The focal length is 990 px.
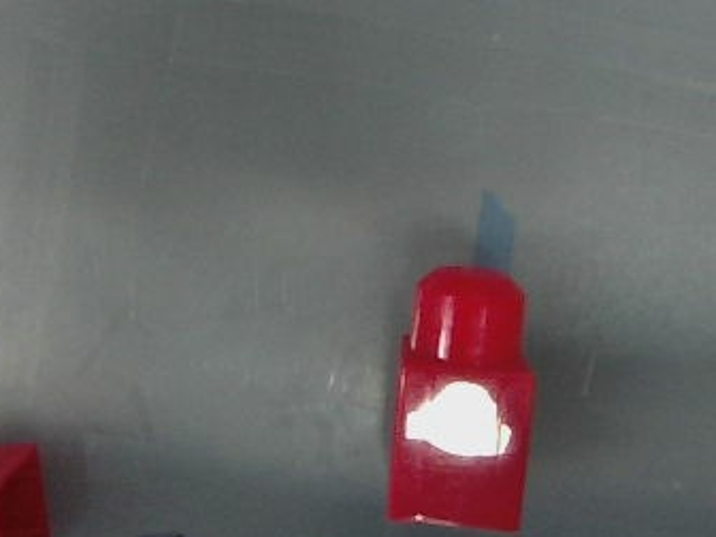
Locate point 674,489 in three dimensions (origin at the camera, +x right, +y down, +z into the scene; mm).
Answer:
(85, 59, 265)

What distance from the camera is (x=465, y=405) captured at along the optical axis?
0.23 m

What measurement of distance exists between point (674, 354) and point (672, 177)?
4.7 centimetres

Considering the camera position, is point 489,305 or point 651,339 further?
point 651,339

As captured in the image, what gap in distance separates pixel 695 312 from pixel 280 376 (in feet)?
0.36

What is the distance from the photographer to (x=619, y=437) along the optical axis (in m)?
0.26

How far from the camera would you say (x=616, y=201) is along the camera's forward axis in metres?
0.25

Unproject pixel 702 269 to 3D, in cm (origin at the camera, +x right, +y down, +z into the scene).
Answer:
(9.0, 0.0, 25.4)

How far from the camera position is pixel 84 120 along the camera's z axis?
254 mm

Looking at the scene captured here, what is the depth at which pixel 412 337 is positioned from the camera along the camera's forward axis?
0.792ft

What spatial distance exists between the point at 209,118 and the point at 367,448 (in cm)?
9.6

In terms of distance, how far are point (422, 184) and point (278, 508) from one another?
9.5 cm

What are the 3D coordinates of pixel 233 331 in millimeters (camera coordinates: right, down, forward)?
(-32, 16, 262)

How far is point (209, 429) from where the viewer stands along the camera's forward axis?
267 mm

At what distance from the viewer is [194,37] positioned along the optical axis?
0.817 feet

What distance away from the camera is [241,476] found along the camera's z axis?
0.882 ft

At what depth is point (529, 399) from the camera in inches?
8.93

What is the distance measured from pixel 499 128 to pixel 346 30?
4.7cm

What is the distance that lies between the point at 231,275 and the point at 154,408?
0.133 feet

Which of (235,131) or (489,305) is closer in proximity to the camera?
(489,305)

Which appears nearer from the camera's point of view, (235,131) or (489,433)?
(489,433)
